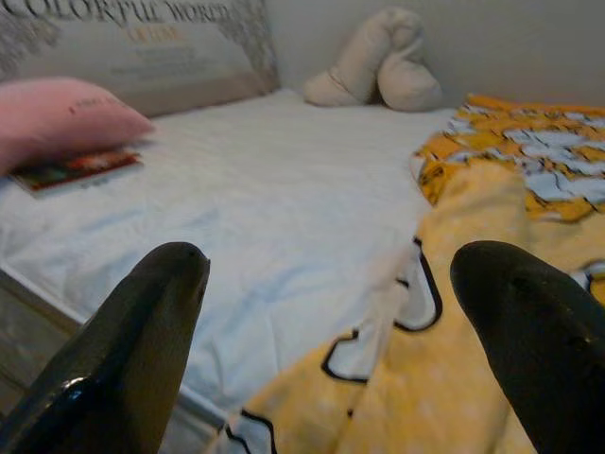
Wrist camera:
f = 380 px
### Guess how far pixel (585, 122) is from the lens. Give it in inches. Leave out the unit.
38.8

### Pixel (18, 294) vs pixel (354, 288): is the first one farther from the camera? Answer yes or no.
Yes

### depth of pixel (141, 19)
Give it in inches. Leave out the unit.
41.6

